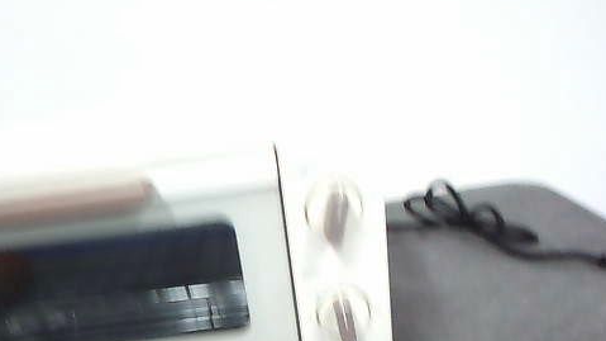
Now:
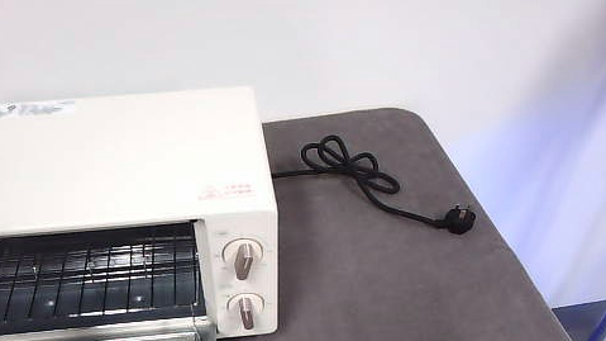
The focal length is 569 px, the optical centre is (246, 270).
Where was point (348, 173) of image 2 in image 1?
[468, 227]
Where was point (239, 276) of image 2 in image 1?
[331, 242]
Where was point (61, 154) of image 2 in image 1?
[109, 137]
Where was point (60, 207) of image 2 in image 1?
[93, 161]
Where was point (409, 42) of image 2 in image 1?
[519, 101]
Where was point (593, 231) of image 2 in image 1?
out of view
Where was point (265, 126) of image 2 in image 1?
hidden
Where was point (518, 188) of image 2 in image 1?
out of view
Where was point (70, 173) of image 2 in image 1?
[115, 145]
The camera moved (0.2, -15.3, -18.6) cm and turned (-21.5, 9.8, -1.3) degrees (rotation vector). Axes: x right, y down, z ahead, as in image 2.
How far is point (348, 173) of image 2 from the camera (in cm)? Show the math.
Same point in image 1: (468, 227)
Lens distortion: small
With the camera's turn undone = (468, 227) rotated by (21.5, -9.8, 1.3) degrees = (381, 8)
Shift in y = 8 - 173 = -165 px
Pixels from centre = 8 - 270 = -262 px
Depth = (focal length * move down - pixels from centre * move ahead) / shift = (569 * (-15.3) - (-262) * (-18.6)) / (-165) = (-8705.7 - 4873.2) / (-165) = -13578.9 / (-165) = 82.3 cm
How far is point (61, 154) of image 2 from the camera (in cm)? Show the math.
Same point in image 1: (109, 137)
Lens distortion: small
With the camera's turn undone = (109, 137) rotated by (21.5, -9.8, 1.3) degrees = (-32, -149)
Shift in y = -149 - 154 = -303 px
Pixels from centre = -149 - 270 = -419 px
Depth = (focal length * move down - pixels from centre * move ahead) / shift = (569 * (-15.3) - (-419) * (-18.6)) / (-303) = (-8705.7 - 7793.4) / (-303) = -16499.1 / (-303) = 54.5 cm
